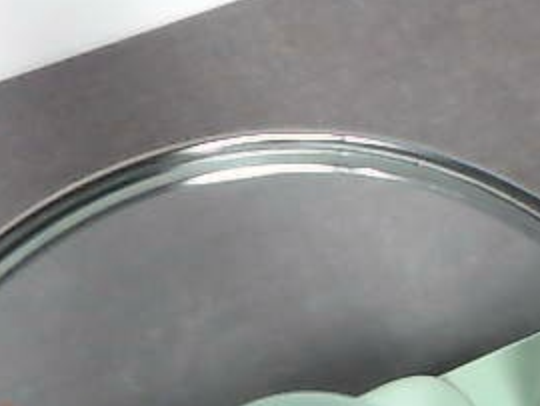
Operator: Would you say the spot at (x=85, y=321) or the spot at (x=109, y=131) is farther from the camera?
Robot: My answer is the spot at (x=109, y=131).
Operator: Say how far the spot at (x=109, y=131) is from the spot at (x=477, y=119).
Robot: About 234mm.
Operator: I'm trying to tell which is farther from the camera, the spot at (x=93, y=19) or the spot at (x=443, y=161).
Robot: The spot at (x=93, y=19).
Operator: The spot at (x=265, y=223) — depth?
Robot: Roughly 523mm.
Operator: Distance from camera: which is greater, the spot at (x=147, y=165) or the spot at (x=477, y=119)?
Robot: the spot at (x=477, y=119)
Operator: Any idea how far the spot at (x=85, y=321) is from the spot at (x=147, y=165)?
Robot: Estimated: 352mm.
Operator: For the log: distance between the spot at (x=443, y=161) and the spot at (x=93, y=19)?
Robot: roughly 458mm
